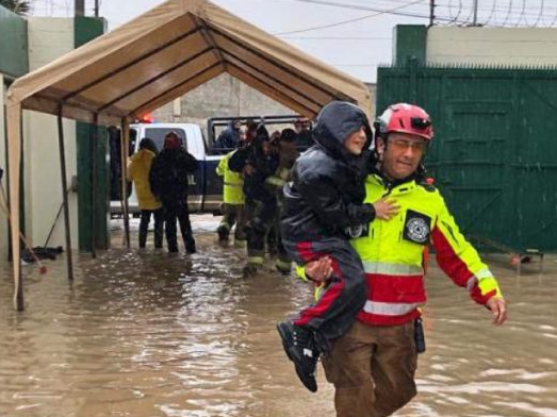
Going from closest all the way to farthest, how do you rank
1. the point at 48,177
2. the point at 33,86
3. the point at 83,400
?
the point at 83,400
the point at 33,86
the point at 48,177

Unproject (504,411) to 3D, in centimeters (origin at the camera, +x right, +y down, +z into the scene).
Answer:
(140, 126, 502)

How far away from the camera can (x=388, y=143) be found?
367cm

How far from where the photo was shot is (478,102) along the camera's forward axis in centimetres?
1172

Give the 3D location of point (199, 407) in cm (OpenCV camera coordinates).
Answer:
(-49, 123, 492)

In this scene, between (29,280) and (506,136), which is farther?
(506,136)

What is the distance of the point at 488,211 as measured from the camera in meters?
11.9

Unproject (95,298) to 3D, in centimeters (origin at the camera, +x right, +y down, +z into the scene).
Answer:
(-192, 94, 834)

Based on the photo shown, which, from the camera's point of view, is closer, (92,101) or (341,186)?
(341,186)

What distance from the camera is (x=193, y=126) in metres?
17.0

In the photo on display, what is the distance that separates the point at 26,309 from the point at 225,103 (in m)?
25.5

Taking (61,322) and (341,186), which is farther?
(61,322)

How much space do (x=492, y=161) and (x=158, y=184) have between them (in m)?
4.92

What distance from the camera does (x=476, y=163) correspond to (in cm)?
1182

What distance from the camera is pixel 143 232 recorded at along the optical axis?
40.9 ft

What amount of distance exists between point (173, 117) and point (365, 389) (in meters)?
28.3

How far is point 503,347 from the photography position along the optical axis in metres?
6.62

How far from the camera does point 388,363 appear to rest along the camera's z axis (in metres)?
3.70

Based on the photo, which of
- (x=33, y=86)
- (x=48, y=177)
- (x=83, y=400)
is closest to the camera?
(x=83, y=400)

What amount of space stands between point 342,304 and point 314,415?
1582 mm

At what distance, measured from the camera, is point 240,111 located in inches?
1303

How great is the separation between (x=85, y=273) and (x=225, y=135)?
752 cm

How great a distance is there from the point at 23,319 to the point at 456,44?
311 inches
